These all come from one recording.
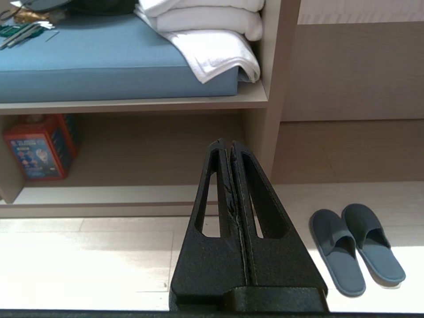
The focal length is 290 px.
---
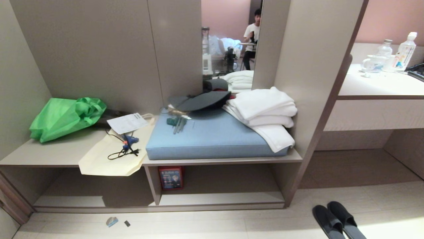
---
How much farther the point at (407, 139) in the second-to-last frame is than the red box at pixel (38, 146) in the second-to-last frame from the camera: 0.325 m.
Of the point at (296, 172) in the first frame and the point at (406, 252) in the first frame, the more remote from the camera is the point at (296, 172) in the first frame.
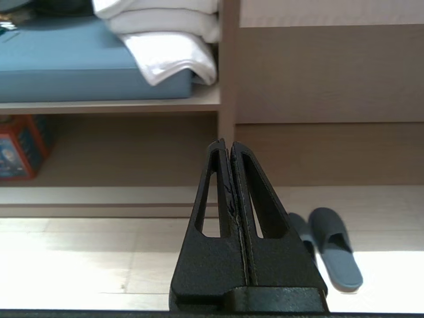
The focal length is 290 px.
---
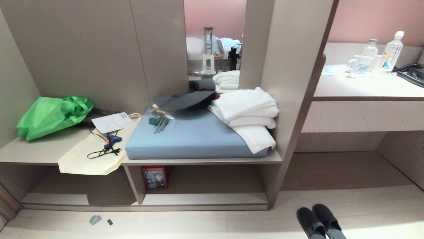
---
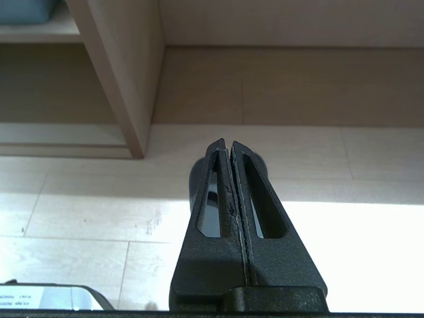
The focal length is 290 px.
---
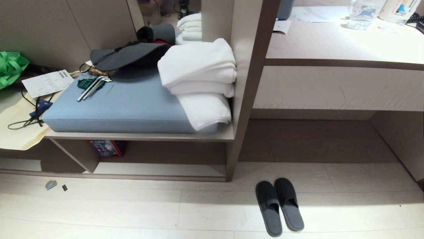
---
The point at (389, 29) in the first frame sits 1.057 m from the camera.
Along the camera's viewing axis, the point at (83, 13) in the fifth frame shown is 0.473 m out.
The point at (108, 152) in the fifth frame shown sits 0.837 m from the camera.
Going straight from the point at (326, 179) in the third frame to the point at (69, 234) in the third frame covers 0.905 m.
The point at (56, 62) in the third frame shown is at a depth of 0.646 m.
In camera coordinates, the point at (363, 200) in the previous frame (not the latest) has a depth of 0.785 m.
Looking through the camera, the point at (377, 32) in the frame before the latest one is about 1.041 m away.
